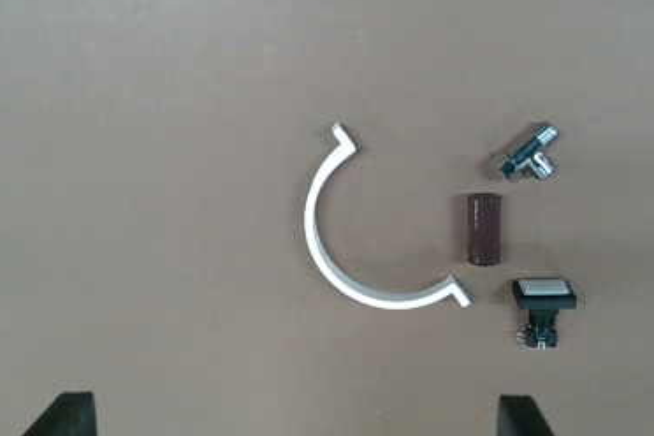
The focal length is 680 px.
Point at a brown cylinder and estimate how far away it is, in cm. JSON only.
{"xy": [484, 204], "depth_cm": 58.9}
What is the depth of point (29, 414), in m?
0.678
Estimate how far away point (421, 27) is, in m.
0.592
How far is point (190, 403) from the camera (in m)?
0.667
